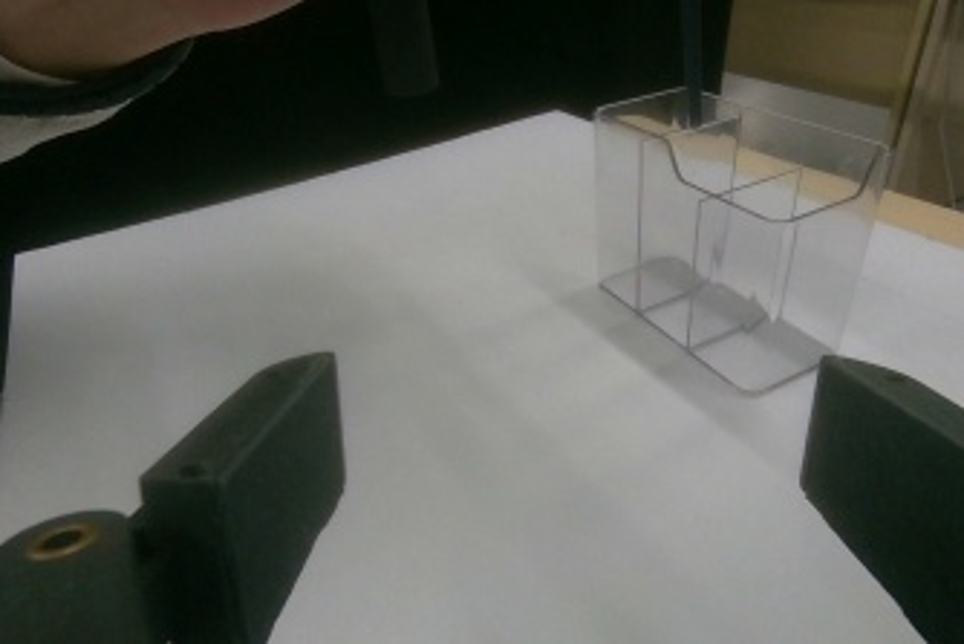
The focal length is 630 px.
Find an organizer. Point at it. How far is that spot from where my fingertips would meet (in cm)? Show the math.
Where the fingertips would meet: pixel (564, 382), depth ≈ 11.2 cm
Organizer: pixel (766, 290), depth ≈ 24.6 cm
Ahead = object depth - fingertip depth = 24.6 - 11.2 = 13.4 cm
Right of the fingertips ≈ 9.0 cm
Down from the fingertips ≈ -2.8 cm
Straight-line distance = √(ahead² + right² + down²) = √(13.4² + 9.0² + (-2.8)²) = 16.4 cm
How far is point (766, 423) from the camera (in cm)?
26.6
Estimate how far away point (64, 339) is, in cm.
36.7
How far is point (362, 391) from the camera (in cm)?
30.6
